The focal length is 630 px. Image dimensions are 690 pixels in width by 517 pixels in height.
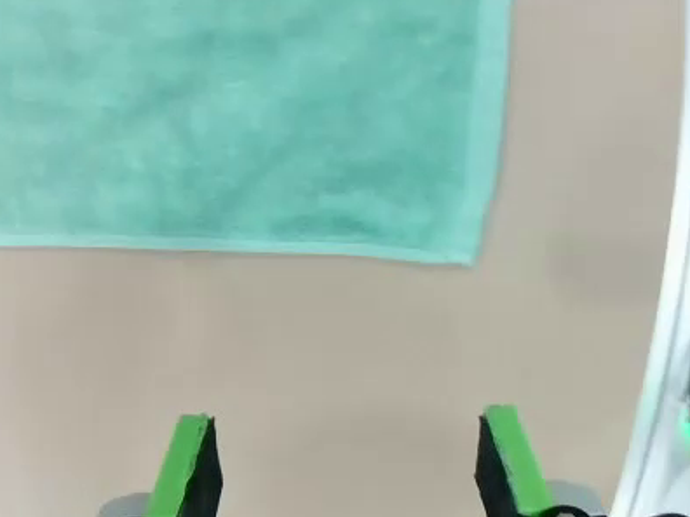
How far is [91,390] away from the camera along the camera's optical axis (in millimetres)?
367

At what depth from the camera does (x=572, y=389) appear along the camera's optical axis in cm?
38.4

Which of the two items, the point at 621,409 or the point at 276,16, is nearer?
the point at 276,16

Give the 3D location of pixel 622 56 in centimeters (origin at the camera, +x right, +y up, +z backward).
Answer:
(16.9, 12.4, -34.9)

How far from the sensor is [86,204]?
0.346m

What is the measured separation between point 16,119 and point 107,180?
0.070 m

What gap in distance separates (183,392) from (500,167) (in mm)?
231

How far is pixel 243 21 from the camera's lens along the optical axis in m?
0.334

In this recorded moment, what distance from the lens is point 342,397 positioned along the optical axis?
0.376 m

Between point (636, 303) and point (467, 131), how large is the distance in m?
0.157

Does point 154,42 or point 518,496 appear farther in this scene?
point 154,42

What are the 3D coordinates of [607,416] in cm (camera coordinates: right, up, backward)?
(17.5, -10.5, -38.9)

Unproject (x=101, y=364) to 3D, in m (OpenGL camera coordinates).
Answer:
(-0.149, -0.065, -0.364)

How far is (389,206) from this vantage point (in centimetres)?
35.7

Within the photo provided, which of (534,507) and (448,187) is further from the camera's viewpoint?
(448,187)

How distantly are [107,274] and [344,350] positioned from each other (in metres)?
0.147

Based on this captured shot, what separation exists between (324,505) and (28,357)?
0.696 ft

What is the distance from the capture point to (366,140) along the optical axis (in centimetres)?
34.9

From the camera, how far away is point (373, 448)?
38.4 cm

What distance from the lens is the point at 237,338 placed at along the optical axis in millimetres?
366

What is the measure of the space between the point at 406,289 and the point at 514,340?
0.248 feet

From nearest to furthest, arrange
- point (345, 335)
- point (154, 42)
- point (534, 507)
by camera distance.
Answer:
point (534, 507)
point (154, 42)
point (345, 335)

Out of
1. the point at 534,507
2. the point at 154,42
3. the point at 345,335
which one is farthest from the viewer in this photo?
the point at 345,335
